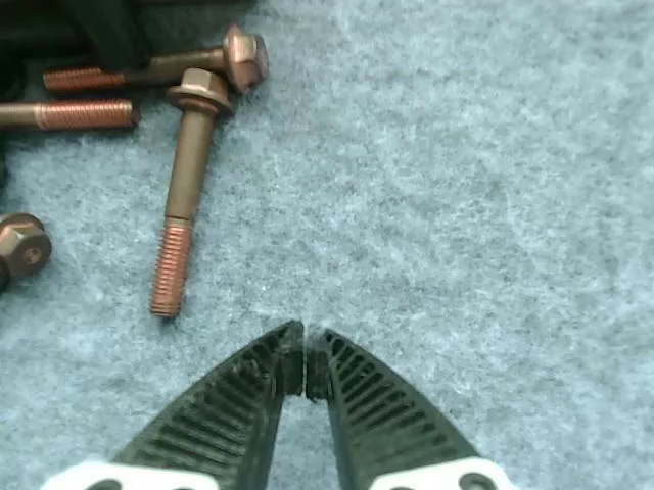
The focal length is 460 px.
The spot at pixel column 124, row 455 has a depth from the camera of 3.1in.
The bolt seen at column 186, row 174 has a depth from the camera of 5.5in.
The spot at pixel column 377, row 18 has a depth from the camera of 6.0in.
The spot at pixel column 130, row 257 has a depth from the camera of 5.7in.
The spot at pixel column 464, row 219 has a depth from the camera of 5.5in.
